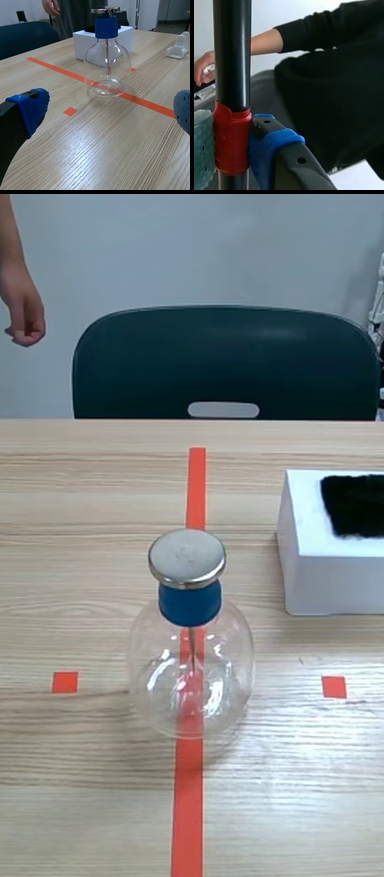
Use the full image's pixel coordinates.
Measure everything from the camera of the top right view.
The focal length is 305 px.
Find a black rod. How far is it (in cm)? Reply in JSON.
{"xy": [231, 26], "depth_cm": 10.2}
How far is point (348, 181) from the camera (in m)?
2.07
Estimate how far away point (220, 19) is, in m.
0.10
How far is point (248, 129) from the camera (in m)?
0.12
